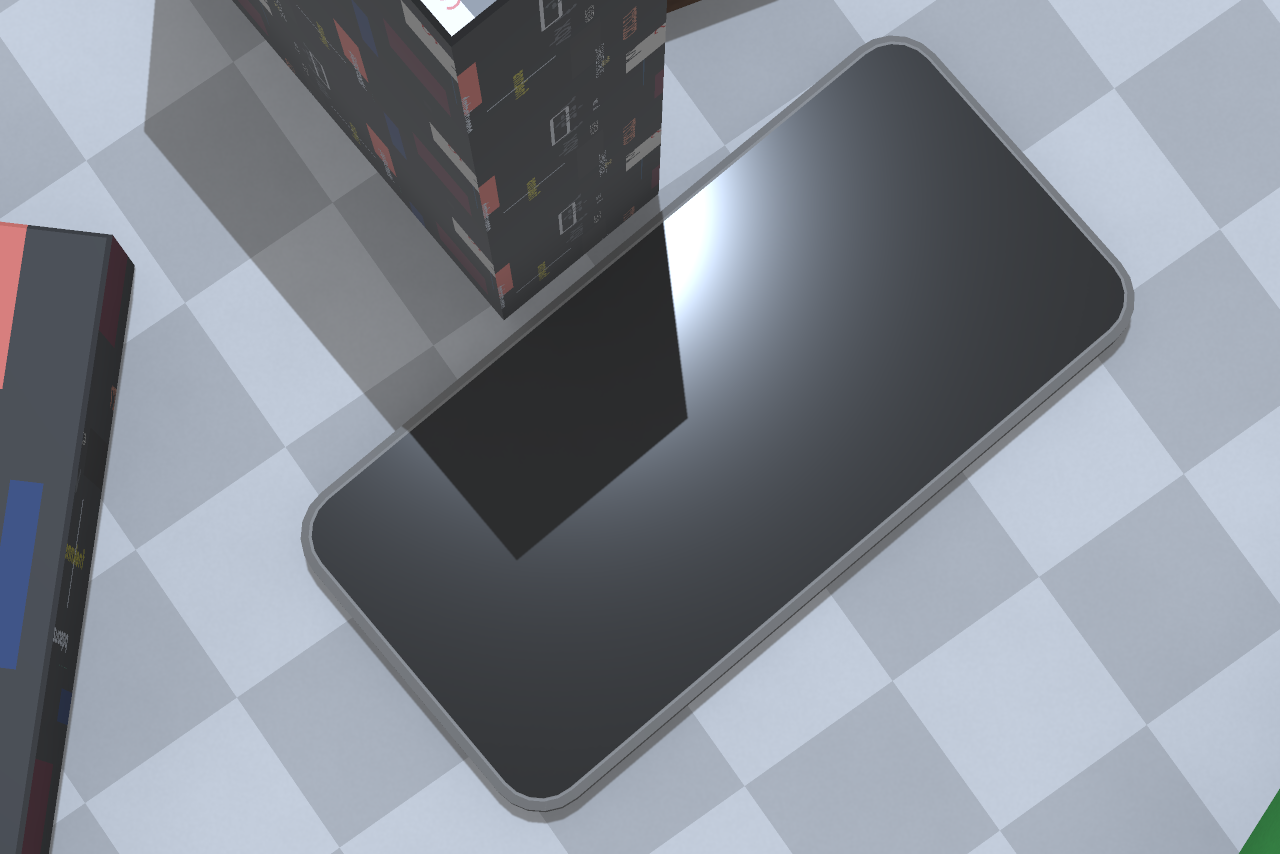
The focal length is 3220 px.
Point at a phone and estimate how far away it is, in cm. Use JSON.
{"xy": [716, 422], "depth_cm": 55.3}
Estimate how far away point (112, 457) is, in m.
0.560
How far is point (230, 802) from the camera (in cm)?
55.0
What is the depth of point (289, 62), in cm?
56.4
